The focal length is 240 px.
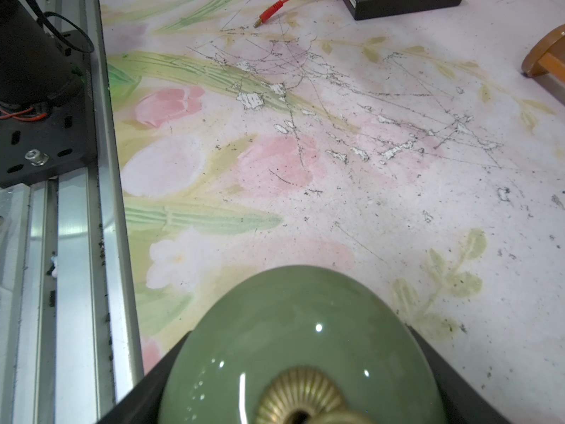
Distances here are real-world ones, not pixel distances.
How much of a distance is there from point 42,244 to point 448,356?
0.893ft

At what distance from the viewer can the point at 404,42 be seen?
26.1 centimetres

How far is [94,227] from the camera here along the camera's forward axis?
0.18m

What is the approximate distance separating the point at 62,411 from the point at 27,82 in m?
0.23

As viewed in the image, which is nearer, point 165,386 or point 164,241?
point 165,386

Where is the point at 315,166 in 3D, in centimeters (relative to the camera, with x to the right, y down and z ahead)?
(2.8, -3.5, 19.3)

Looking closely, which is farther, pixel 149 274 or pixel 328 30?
pixel 328 30

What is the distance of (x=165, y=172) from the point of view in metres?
0.20

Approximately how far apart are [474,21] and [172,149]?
14.74 inches

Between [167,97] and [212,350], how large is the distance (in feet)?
0.80

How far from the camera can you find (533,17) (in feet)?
0.88

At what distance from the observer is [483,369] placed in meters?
0.13

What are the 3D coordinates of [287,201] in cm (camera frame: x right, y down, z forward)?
(0.5, -0.8, 18.1)

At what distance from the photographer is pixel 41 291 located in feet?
0.54

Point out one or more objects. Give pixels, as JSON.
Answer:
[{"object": "red plug lead", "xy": [269, 13]}, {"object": "sage green canister", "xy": [302, 322]}]

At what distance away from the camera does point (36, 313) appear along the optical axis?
15.7cm

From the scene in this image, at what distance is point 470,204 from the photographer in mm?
168

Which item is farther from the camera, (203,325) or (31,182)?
(31,182)
